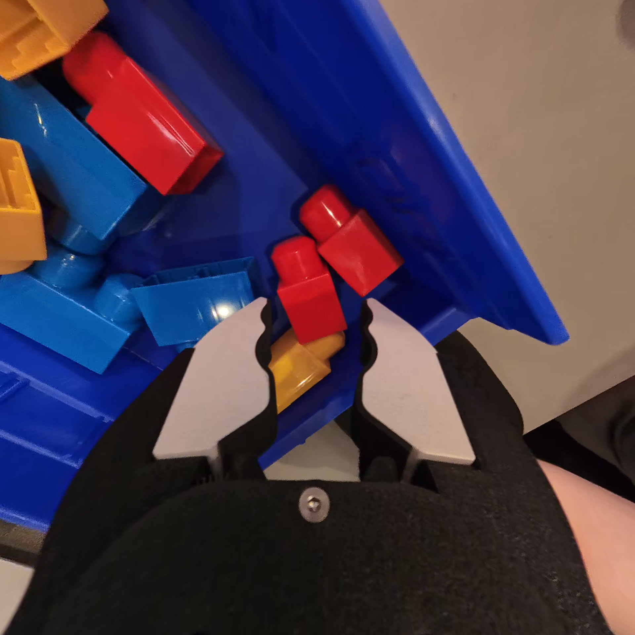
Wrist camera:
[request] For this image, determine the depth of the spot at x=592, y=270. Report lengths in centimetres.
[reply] 19.2 cm.
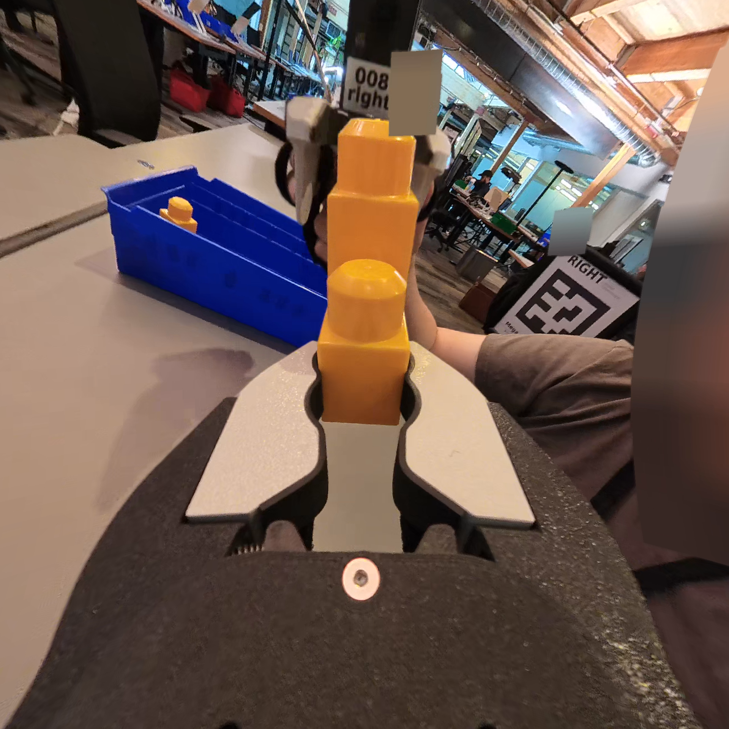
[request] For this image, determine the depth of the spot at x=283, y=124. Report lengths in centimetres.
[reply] 153.8 cm.
